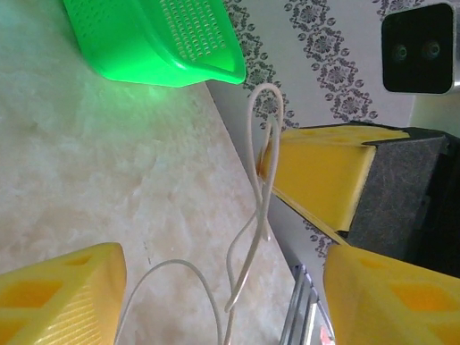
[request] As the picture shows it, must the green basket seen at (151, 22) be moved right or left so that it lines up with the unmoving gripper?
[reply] Right
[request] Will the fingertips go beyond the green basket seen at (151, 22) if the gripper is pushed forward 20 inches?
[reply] Yes
